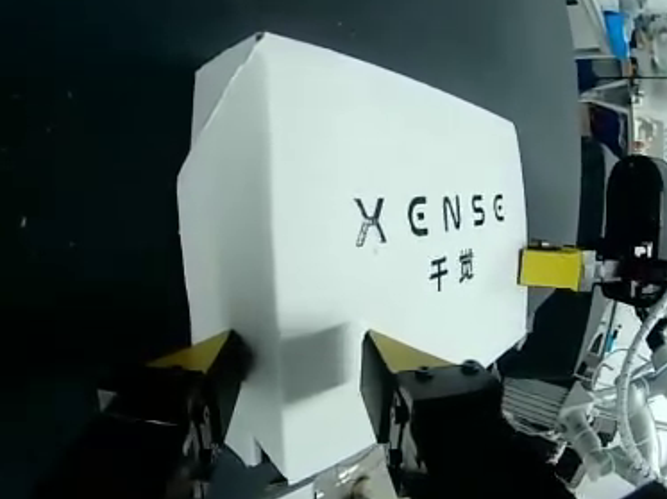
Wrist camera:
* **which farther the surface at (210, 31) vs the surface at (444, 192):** the surface at (444, 192)
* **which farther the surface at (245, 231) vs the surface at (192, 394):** the surface at (245, 231)
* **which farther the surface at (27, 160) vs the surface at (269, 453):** the surface at (269, 453)
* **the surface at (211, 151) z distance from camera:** 110 mm
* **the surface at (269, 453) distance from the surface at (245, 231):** 81 mm
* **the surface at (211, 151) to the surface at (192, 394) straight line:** 72 mm
